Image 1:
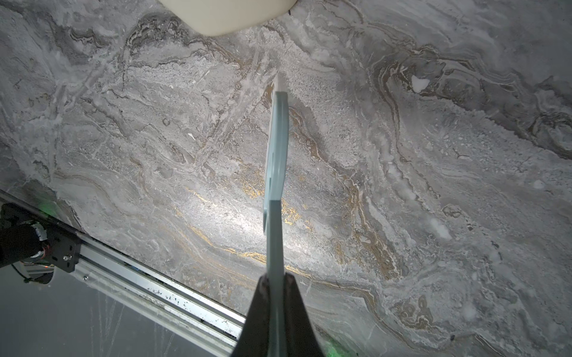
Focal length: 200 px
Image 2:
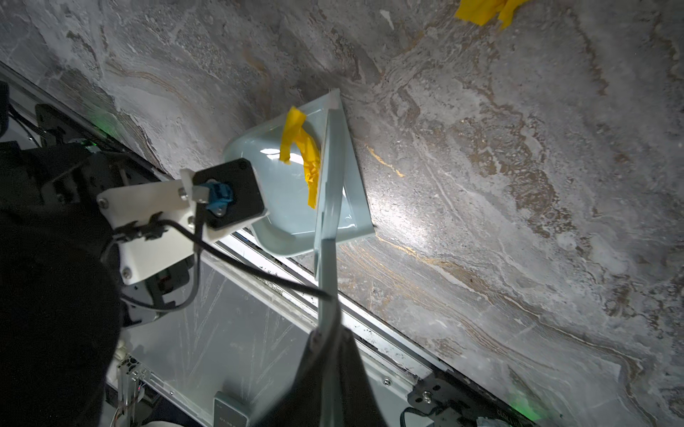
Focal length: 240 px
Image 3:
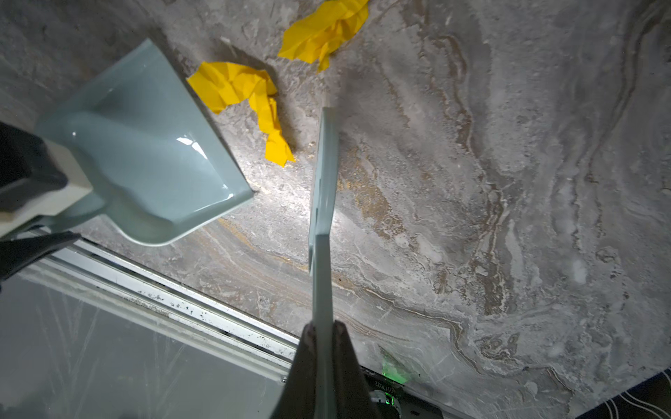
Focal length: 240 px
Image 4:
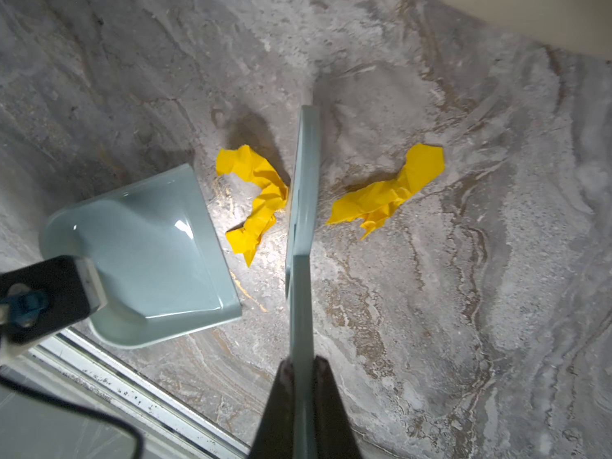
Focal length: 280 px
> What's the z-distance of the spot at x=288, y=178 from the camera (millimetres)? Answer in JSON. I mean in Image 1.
{"estimate_mm": 299}
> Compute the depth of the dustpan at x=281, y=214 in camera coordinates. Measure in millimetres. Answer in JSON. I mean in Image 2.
{"estimate_mm": 252}
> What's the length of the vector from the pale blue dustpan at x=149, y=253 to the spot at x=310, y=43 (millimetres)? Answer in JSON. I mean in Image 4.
{"estimate_mm": 194}
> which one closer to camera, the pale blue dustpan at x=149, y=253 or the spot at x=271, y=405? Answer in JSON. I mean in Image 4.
{"estimate": "spot at x=271, y=405"}
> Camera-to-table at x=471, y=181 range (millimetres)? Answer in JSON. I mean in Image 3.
{"estimate_mm": 208}
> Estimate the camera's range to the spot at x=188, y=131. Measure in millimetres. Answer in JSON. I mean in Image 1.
{"estimate_mm": 325}
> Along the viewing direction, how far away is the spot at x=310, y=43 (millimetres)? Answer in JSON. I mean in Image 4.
{"estimate_mm": 168}
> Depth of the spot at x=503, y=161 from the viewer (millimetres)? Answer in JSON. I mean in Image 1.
{"estimate_mm": 242}
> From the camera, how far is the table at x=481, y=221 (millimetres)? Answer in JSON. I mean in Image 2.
{"estimate_mm": 210}
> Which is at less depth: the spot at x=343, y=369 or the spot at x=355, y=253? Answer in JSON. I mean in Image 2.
{"estimate": "spot at x=343, y=369"}
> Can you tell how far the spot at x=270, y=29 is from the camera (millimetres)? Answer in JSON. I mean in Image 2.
{"estimate_mm": 205}
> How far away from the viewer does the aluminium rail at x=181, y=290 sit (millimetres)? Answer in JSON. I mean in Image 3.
{"estimate_mm": 281}
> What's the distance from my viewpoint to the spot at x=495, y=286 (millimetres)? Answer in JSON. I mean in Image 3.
{"estimate_mm": 252}
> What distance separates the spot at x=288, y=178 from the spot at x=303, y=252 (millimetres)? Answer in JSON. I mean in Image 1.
{"estimate_mm": 109}
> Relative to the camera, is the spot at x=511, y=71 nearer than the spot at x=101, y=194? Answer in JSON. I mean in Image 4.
{"estimate": true}
